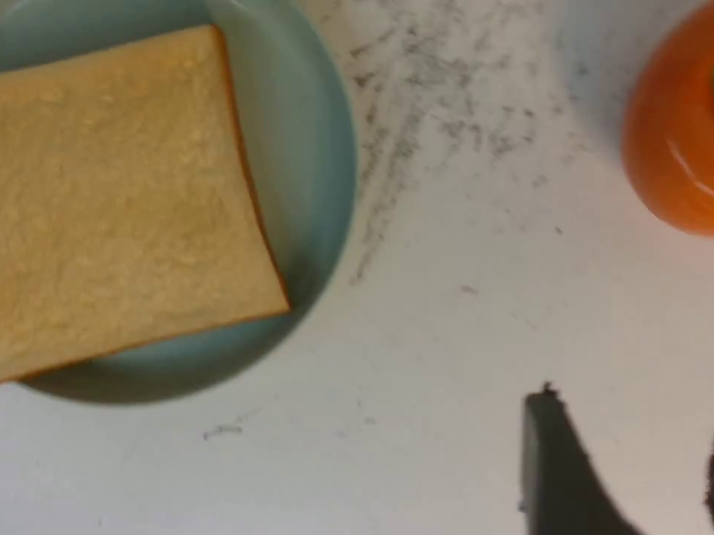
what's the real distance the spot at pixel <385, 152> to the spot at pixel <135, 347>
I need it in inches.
5.0 in
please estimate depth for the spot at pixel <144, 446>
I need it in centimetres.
29.9 cm
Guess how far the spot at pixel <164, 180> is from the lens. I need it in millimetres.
262 mm
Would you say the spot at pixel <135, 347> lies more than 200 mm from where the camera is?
Yes
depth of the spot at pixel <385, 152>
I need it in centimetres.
28.1 cm
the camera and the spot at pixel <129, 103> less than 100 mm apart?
No
